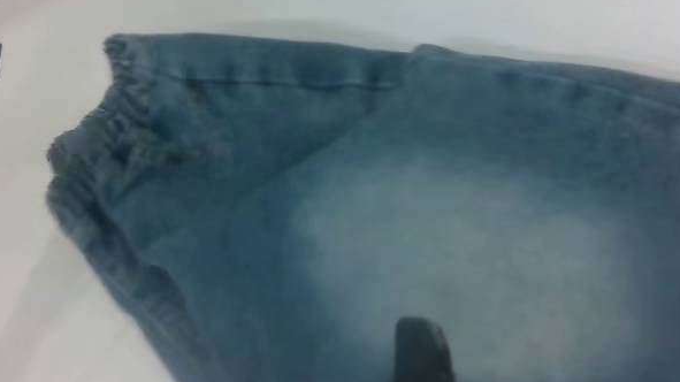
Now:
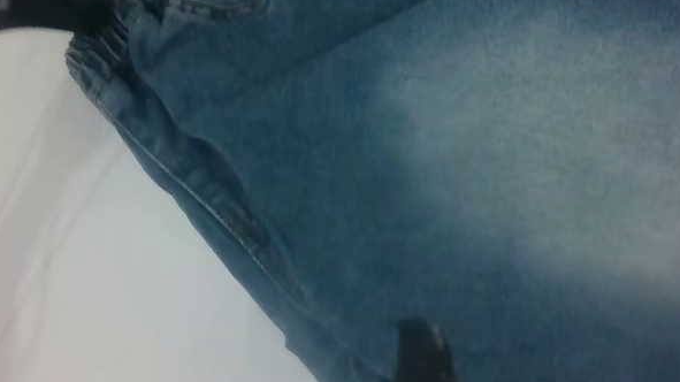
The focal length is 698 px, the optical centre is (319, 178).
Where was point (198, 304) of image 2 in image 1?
out of view
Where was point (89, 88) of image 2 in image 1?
[63, 224]
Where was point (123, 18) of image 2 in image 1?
[93, 165]
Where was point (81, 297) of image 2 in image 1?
out of view
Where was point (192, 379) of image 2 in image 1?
out of view
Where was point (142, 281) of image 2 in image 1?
out of view
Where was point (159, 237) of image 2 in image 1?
[126, 356]
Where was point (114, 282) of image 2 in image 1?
out of view
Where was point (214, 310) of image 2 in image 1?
out of view
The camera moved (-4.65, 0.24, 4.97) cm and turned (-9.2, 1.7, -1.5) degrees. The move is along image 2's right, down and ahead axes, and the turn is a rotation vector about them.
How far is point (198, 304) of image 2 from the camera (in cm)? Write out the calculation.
Same point in image 1: out of view, so can't triangulate
Depth ≈ 40.0 cm
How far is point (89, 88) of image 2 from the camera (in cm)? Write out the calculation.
Same point in image 1: (63, 224)
Lens distortion: small
With the camera's turn undone = (63, 224) rotated by (9.2, -1.7, 1.5) degrees = (39, 104)
Parallax in x = 39 − 89 = -50 px
Pixels from centre = 39 − 319 = -280 px
Depth = (focal length × move right − pixels from centre × move ahead) ÷ parallax = (698 × (-4.65) − (-280) × 4.97) ÷ (-50) = (-3245.7 − (-1391.6)) ÷ (-50) = -1854.1 ÷ (-50) = 37.1 cm
